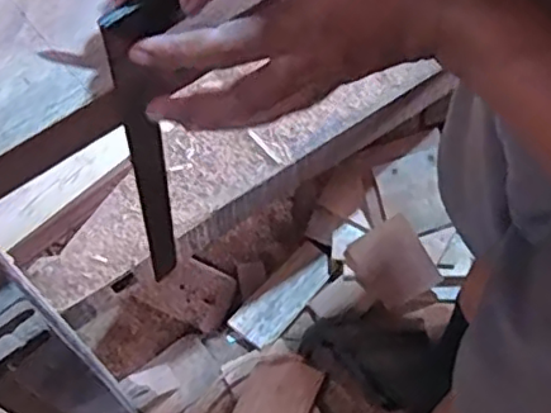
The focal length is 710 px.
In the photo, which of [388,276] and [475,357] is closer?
[475,357]

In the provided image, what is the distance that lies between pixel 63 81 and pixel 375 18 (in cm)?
17.2

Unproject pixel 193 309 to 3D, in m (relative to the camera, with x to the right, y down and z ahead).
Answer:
(-0.138, 0.173, 1.180)

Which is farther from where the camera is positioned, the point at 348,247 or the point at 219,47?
the point at 348,247

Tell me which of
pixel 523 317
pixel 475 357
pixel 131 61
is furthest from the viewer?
pixel 475 357

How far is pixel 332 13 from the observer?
1.169 feet

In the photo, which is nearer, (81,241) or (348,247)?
(81,241)

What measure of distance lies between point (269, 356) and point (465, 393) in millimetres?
467

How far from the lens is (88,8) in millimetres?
420

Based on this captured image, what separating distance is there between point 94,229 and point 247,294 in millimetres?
372

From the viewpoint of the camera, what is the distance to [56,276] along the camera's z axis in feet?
2.855

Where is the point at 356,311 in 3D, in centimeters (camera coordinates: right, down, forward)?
(13.6, 17.5, 117.8)

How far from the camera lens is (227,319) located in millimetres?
1186

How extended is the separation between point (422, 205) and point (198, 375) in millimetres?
454

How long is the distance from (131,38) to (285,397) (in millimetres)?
830

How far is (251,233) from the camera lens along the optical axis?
4.028 feet

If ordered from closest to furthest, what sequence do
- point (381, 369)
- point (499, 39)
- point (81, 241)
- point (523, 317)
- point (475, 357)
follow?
point (499, 39)
point (523, 317)
point (475, 357)
point (81, 241)
point (381, 369)

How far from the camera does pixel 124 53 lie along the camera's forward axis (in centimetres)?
37.3

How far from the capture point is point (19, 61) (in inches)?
15.75

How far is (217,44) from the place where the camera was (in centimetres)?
36.3

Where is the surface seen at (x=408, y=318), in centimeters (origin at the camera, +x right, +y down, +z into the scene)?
(22.1, 18.7, 117.2)

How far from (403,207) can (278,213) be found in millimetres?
219

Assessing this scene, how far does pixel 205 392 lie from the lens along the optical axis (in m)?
1.106
